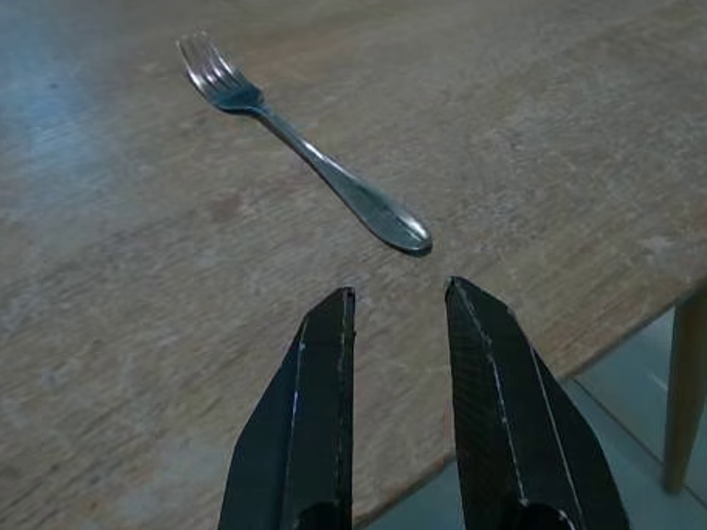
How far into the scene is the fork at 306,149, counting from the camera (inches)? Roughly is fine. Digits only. 10
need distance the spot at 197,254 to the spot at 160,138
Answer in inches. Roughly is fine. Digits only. 3
